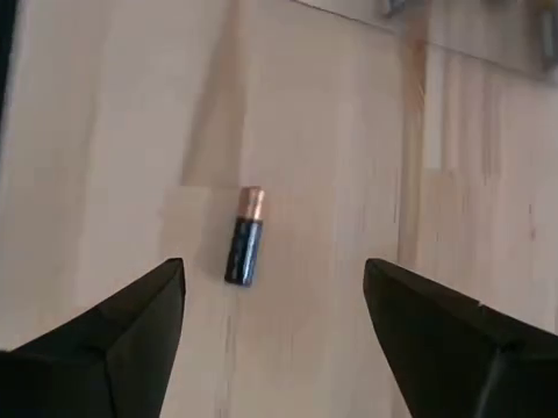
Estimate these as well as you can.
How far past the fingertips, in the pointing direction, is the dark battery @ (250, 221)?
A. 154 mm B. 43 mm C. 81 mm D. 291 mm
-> C
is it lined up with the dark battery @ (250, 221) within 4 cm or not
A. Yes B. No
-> A
